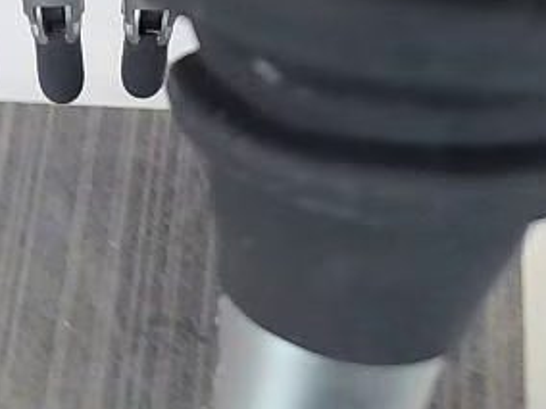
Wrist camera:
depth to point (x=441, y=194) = 7.4 cm
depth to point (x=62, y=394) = 62.2 cm
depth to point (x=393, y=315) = 8.8 cm
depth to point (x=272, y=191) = 7.7 cm
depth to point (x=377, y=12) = 6.3 cm
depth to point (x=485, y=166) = 7.5 cm
